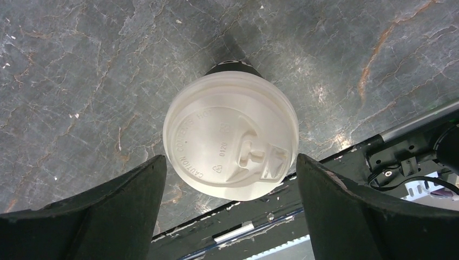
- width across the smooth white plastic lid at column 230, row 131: 9 cm
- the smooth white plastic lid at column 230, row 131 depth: 14 cm
